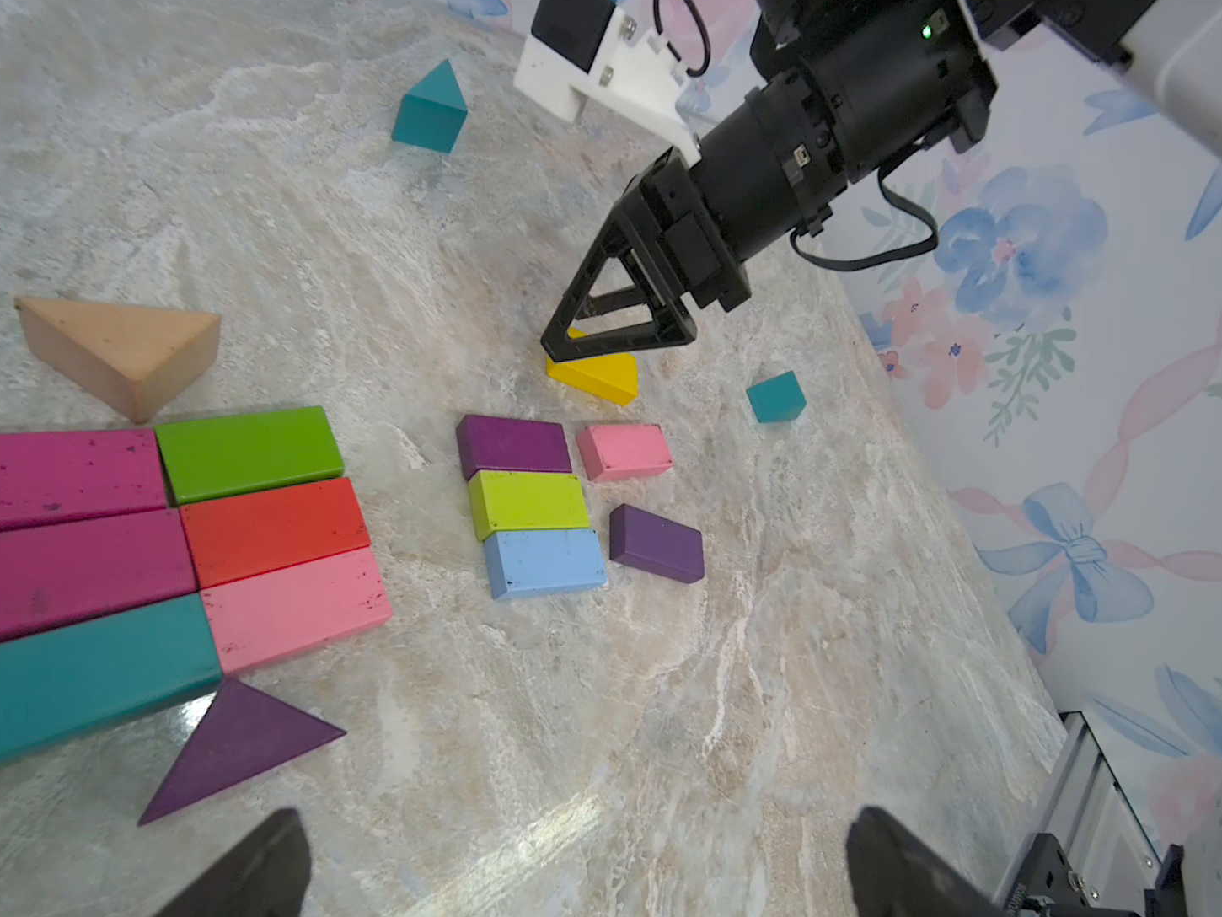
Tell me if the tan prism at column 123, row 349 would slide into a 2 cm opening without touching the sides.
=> No.
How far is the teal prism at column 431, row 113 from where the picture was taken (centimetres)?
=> Looking through the camera, the teal prism at column 431, row 113 is about 33.6 cm away.
